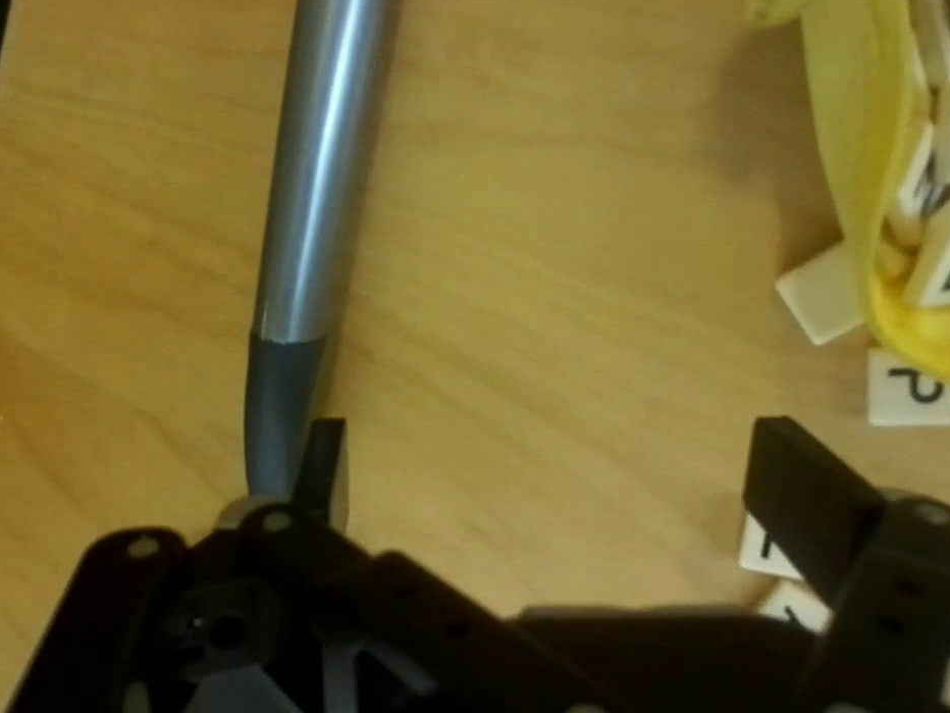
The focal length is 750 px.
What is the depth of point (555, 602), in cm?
21.9
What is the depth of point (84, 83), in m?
0.226
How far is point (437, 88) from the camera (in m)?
0.195
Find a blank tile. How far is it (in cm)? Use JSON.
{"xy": [816, 288], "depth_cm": 17.6}
